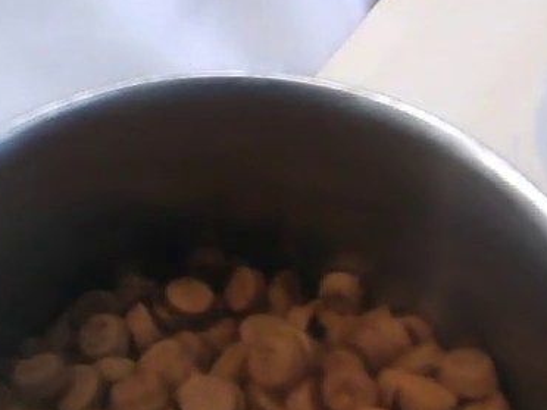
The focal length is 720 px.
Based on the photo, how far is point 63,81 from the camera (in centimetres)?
42.1

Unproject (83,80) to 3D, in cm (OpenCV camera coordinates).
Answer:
(-11.4, -7.5, 43.0)

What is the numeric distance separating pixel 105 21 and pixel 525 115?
25.0cm

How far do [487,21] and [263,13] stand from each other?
0.146 metres

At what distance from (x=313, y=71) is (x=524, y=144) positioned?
0.185 meters

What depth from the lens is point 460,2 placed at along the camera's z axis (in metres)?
0.505

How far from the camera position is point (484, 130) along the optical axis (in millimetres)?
440

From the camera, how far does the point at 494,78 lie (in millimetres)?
457

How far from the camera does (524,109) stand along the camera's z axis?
433 mm

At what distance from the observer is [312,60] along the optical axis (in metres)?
0.545

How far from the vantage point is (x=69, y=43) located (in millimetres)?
413

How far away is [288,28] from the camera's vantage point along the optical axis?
1.689 feet

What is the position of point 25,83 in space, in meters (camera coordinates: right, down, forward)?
(-0.141, -0.069, 0.406)

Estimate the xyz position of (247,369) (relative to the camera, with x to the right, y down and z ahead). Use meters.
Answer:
(-0.004, 0.023, 0.100)

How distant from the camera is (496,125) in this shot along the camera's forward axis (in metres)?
0.437
